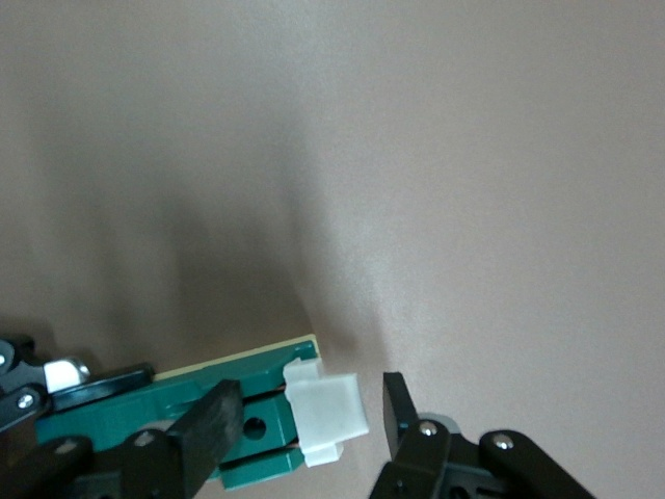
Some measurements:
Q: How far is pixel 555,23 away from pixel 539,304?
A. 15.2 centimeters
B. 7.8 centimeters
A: A
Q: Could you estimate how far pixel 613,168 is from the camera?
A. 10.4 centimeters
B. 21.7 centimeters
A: B
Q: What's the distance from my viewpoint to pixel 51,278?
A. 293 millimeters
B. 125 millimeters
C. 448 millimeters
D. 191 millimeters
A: D
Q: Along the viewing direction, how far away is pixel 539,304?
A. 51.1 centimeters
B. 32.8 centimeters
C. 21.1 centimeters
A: C
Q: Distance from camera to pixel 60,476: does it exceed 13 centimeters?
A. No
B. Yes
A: A
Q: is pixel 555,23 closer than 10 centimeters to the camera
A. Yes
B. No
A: B
